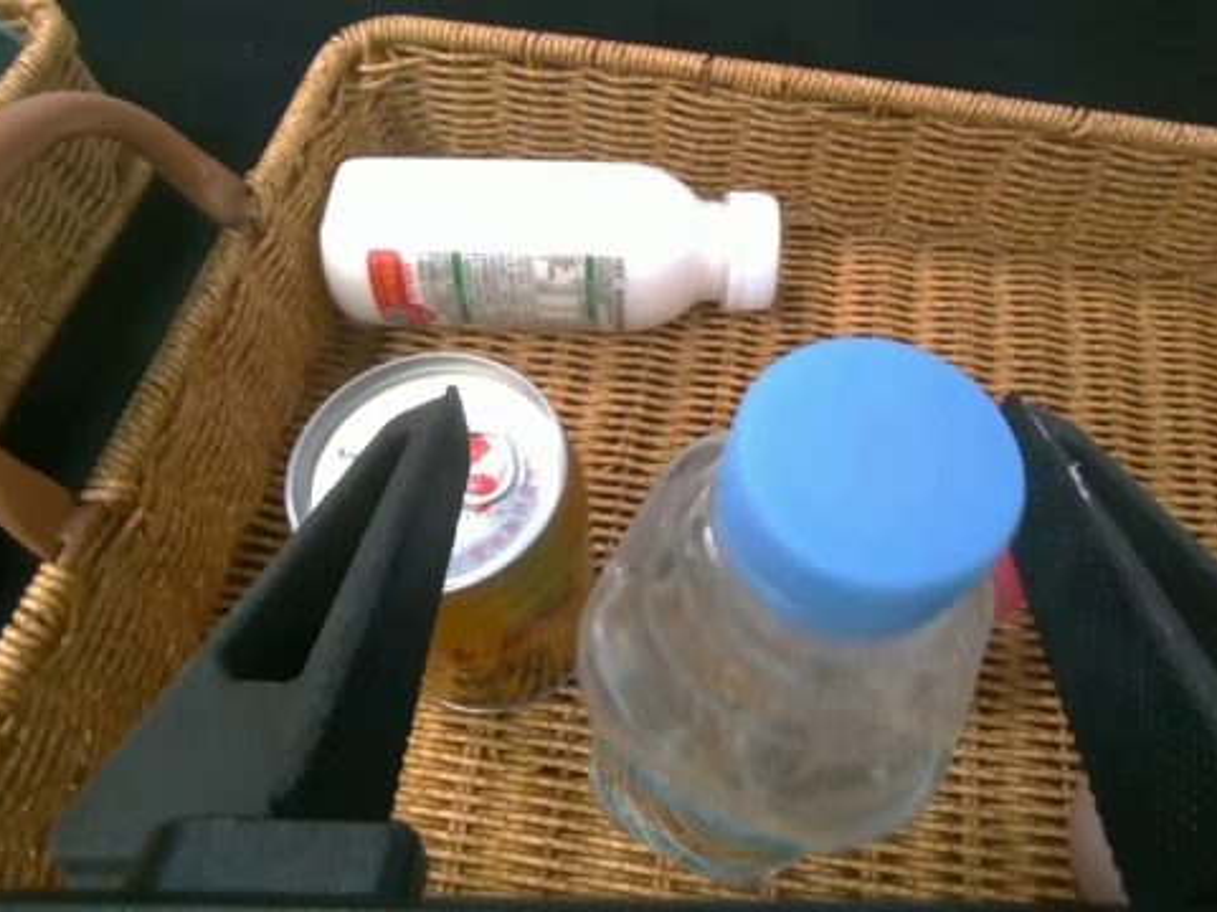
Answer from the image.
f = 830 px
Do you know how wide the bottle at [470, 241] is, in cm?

The width across the bottle at [470, 241] works out to 5.5 centimeters.

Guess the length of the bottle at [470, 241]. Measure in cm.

The real-world length of the bottle at [470, 241] comes to approximately 15.2 centimeters.

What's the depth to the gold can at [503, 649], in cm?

The estimated depth of the gold can at [503, 649] from the camera is 19.2 centimeters.

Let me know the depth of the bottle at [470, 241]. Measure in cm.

From where the picture was taken, the bottle at [470, 241] is about 26.9 centimeters away.

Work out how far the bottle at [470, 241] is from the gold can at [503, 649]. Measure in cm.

The bottle at [470, 241] and the gold can at [503, 649] are 14.2 centimeters apart.

